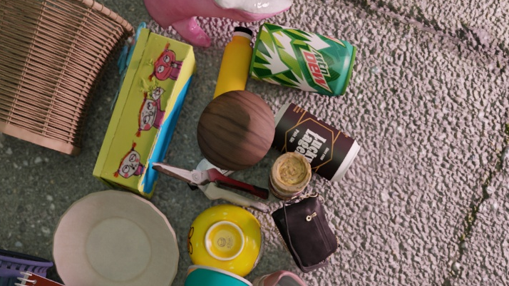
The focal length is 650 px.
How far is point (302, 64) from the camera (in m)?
0.926
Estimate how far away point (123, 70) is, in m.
0.965
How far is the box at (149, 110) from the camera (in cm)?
95.2
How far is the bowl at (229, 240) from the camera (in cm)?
96.6
